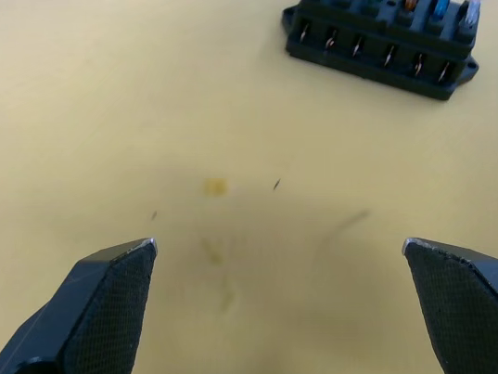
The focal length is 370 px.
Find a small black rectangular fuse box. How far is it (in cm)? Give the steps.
Location: (411, 45)
Opposite edges: (287, 50), (471, 50)
Size in pixels = 471 - 287 = 184 px
Real size ≈ 9.1 cm
Distance from the camera = focal length * real size / size in pixels = 370 * 9.1 / 184 = 18.3 cm
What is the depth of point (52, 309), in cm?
6.3
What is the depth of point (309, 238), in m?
0.150
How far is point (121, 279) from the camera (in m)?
0.078
